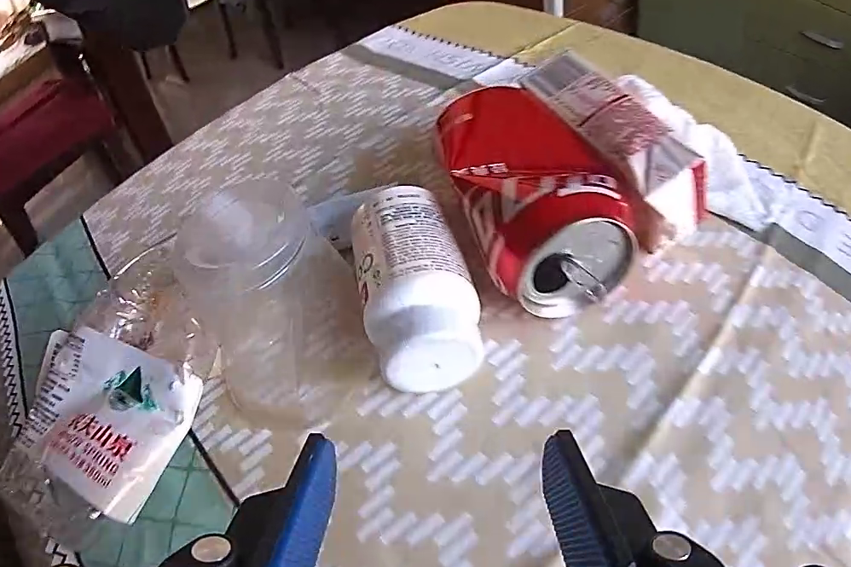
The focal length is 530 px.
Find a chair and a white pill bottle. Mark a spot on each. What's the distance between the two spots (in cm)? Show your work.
Chair: pixel (9, 124), depth ~ 127.7 cm
White pill bottle: pixel (415, 291), depth ~ 19.5 cm
Difference across the image ~ 159.6 cm
Depth difference = 127.7 - 19.5 = 108.2 cm
Distance = sqrt(difference across the image**2 + depth difference**2) = sqrt(159.6**2 + 108.2**2) = 192.8 cm
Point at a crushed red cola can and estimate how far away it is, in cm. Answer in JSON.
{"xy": [535, 207], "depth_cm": 19.3}
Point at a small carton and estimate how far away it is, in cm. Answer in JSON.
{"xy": [623, 138], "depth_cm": 22.2}
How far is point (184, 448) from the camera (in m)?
0.216
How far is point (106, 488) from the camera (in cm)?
16.0
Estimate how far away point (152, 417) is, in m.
0.182
